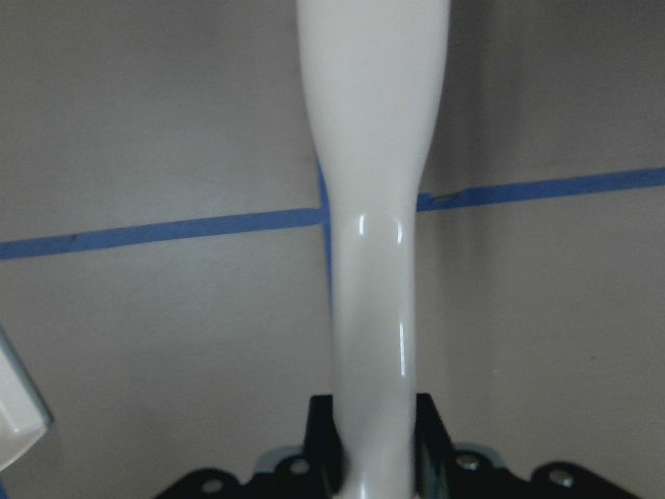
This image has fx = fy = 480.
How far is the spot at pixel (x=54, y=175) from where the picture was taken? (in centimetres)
Close to 24.2 cm.
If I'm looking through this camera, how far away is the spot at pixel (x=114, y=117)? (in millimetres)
233 mm, roughly.
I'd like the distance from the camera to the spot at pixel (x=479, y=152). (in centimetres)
I'd say 24.5 cm.
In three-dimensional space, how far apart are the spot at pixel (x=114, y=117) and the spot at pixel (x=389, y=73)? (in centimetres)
They're about 16.3 cm apart.
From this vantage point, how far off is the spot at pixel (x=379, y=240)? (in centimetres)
Close to 13.2 cm.
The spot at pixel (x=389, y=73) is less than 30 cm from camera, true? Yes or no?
yes
